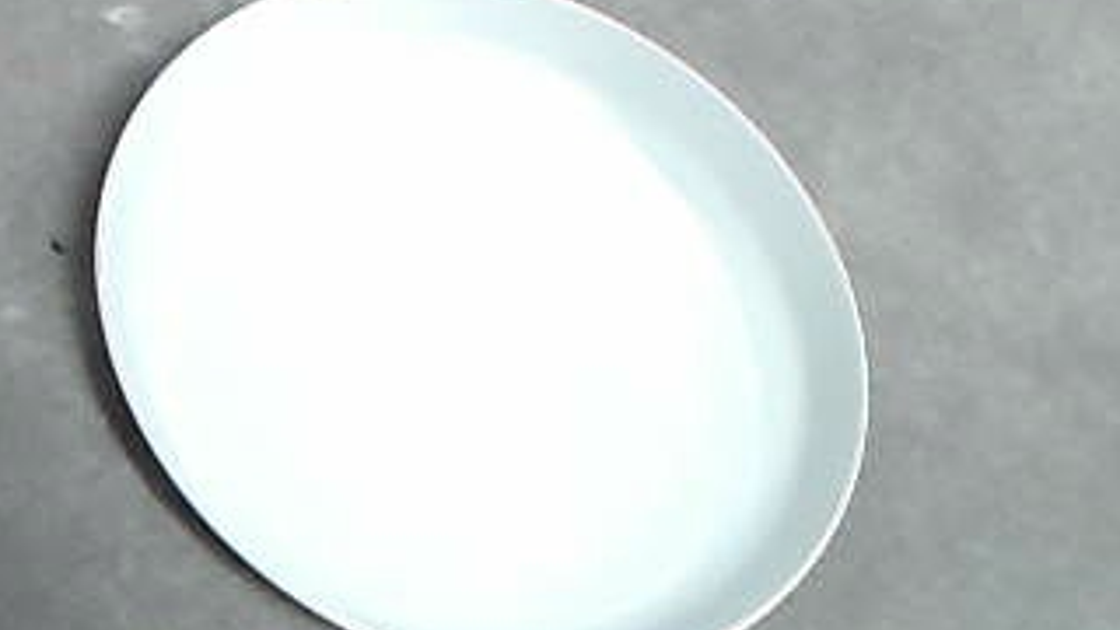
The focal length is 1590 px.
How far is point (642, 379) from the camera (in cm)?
38.7
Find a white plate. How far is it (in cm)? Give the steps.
Location: (477, 323)
Opposite edges: (126, 120), (834, 532)
Span in the image = sqrt((834 - 126)**2 + (532 - 120)**2) = 819 px
Actual span ~ 18.8 cm
Depth = focal length * actual span / span in the image = 1590 * 18.8 / 819 = 36.5 cm
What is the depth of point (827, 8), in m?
0.466
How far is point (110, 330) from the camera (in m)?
0.336
